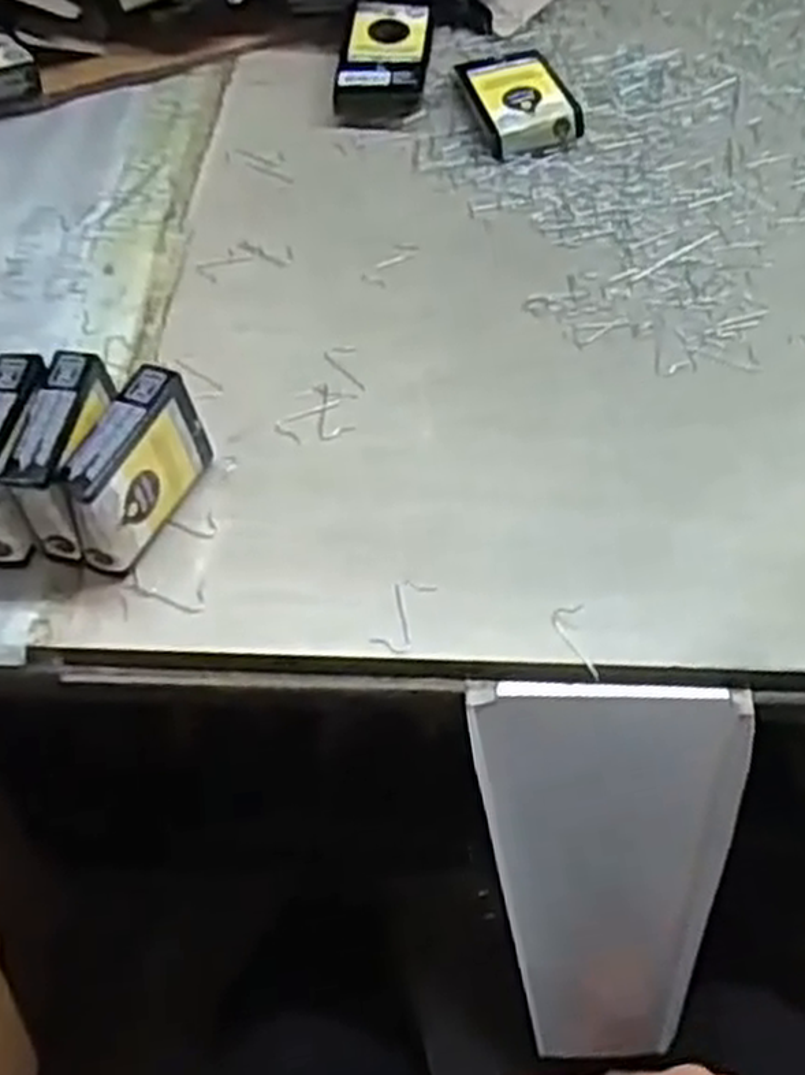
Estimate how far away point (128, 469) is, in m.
0.43
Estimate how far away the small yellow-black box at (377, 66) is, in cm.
65.4
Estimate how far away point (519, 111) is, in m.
0.62
